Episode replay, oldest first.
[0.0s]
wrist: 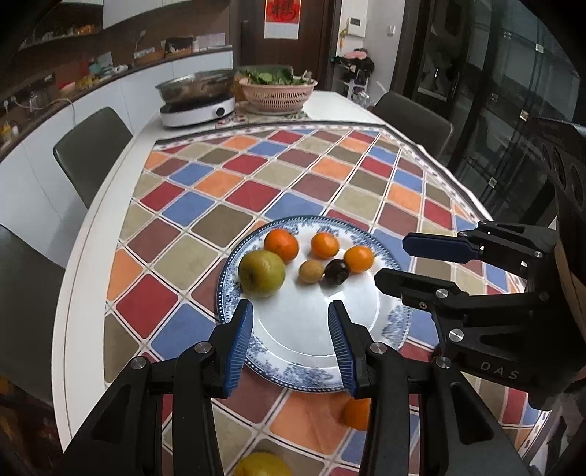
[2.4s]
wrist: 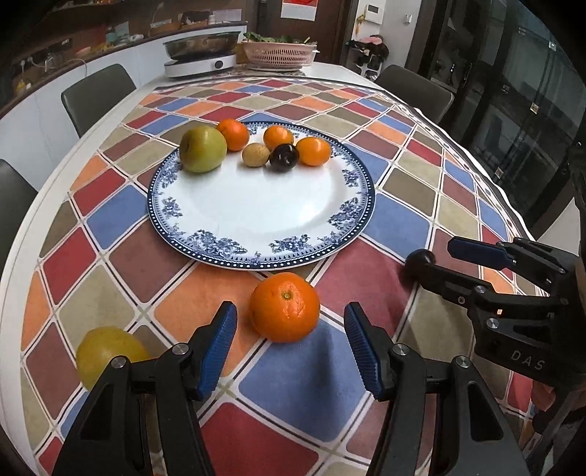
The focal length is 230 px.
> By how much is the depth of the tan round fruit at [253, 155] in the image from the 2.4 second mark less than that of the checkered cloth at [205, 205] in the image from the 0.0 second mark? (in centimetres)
12.6 cm.
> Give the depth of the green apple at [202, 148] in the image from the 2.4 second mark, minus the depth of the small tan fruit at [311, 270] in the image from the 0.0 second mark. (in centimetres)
-6.1 cm.
